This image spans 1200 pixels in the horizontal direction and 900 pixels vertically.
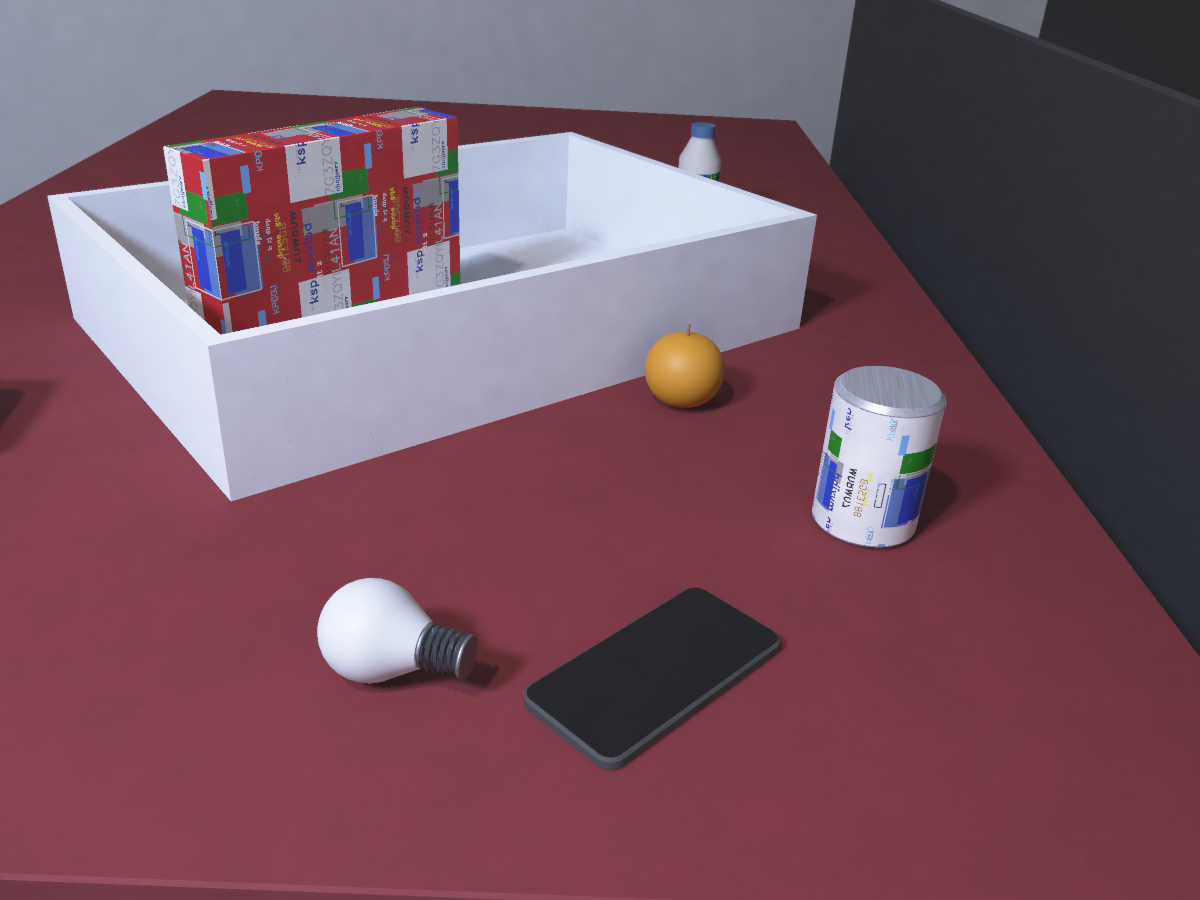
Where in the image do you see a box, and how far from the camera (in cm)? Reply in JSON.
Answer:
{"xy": [316, 216], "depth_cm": 87.4}

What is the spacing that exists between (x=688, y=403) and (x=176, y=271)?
54.0cm

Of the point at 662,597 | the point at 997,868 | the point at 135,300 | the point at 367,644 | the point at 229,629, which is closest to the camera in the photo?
the point at 997,868

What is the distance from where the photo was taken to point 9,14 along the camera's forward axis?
3.225 meters

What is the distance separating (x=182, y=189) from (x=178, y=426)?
189 mm

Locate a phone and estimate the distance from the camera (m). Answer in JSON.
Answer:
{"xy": [649, 676], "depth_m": 0.578}

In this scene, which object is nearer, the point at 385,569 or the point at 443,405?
the point at 385,569

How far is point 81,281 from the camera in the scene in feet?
3.022

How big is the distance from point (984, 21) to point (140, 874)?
4.206 ft

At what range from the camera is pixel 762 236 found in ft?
3.177

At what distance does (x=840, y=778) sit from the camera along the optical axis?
53.0 centimetres

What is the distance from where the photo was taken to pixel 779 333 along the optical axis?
3.435 feet

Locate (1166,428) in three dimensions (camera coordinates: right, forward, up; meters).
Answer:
(0.455, 0.823, 0.017)

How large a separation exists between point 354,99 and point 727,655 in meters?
1.676

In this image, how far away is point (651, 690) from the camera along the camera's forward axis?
0.568m

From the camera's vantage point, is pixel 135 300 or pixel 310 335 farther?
pixel 135 300

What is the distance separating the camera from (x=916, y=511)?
71.0cm

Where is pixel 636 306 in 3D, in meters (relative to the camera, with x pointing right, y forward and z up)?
(0.032, 0.902, 0.126)

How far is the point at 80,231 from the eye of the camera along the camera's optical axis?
869 millimetres
